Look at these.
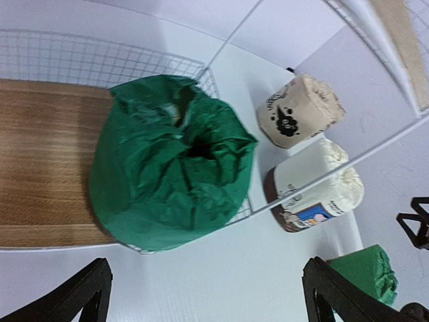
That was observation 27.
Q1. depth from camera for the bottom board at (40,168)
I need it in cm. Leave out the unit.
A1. 18.2

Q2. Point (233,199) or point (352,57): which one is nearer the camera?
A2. point (233,199)

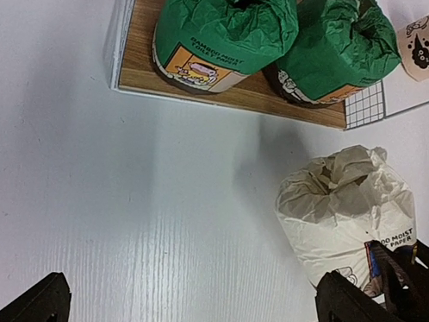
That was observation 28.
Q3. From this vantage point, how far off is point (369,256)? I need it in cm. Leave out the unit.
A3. 21.2

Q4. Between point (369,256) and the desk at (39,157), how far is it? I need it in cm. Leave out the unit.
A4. 31.0

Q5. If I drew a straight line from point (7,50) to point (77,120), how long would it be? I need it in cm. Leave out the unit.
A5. 11.7

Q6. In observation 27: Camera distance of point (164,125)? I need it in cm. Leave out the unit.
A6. 13.4

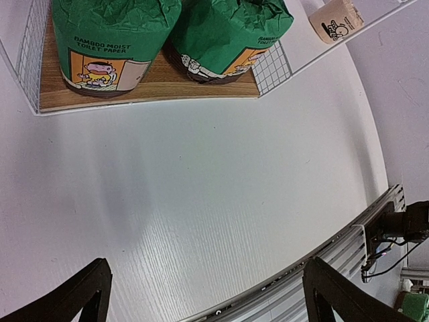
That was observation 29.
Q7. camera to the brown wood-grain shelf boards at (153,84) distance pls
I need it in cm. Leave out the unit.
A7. 25.3

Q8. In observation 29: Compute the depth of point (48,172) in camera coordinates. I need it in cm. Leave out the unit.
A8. 19.5

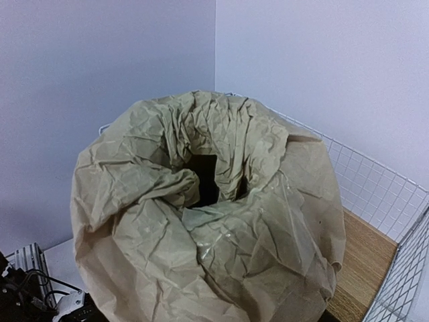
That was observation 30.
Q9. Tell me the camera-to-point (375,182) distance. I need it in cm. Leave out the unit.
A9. 43.1

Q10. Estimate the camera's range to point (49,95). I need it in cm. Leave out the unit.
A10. 45.0

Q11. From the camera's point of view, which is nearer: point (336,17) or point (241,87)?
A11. point (336,17)

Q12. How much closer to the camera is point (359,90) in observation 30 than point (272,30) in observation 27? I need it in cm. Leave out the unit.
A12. 16.3

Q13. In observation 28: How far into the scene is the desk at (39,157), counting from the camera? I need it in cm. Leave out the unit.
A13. 24.9

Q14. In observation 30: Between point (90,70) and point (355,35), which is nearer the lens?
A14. point (355,35)

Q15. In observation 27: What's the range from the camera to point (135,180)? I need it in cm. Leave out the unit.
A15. 11.4

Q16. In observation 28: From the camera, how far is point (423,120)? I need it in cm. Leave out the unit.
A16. 46.3

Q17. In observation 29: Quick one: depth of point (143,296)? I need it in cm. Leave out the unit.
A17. 21.2

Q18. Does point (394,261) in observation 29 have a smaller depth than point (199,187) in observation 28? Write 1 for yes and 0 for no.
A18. 0

